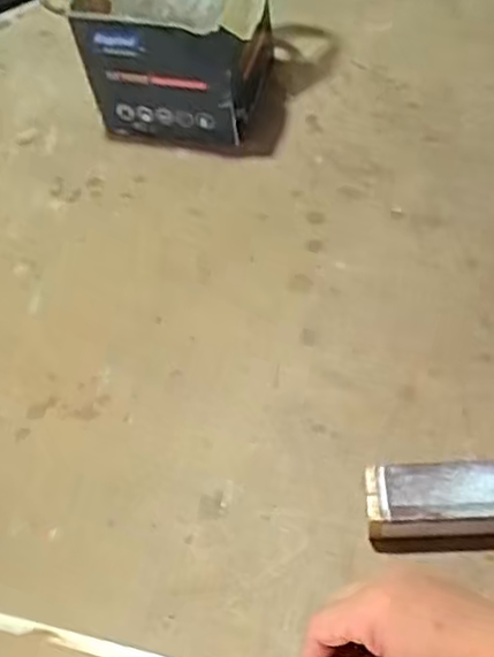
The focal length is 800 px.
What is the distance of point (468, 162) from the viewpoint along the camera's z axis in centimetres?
69.4

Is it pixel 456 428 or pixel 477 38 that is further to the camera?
pixel 477 38

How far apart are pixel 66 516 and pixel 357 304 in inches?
10.41

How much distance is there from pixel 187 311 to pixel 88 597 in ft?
0.743

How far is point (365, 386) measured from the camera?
578 millimetres

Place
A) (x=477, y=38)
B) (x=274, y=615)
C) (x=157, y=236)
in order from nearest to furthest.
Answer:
(x=274, y=615) < (x=157, y=236) < (x=477, y=38)

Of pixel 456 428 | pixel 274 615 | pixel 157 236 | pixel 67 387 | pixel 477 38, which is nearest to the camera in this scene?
pixel 274 615

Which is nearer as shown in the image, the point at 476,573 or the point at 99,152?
the point at 476,573

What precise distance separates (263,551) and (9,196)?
0.392 meters

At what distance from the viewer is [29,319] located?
2.089ft

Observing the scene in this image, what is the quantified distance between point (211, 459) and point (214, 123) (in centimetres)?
31.0

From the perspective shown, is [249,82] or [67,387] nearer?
[67,387]

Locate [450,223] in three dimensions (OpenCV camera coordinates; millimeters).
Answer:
(169, -86, 660)

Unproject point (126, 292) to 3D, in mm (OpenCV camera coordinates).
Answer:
(-93, -26, 640)

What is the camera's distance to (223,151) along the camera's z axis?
0.719m

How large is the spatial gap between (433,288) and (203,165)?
0.231m

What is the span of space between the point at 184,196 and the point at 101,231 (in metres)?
0.077

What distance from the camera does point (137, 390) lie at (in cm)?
58.8

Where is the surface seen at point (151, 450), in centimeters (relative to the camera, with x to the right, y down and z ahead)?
(-6.6, 8.6, 55.8)

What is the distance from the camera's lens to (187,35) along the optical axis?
2.105ft

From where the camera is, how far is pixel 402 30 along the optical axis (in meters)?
0.800

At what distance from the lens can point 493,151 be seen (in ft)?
2.291

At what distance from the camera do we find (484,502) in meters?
0.480
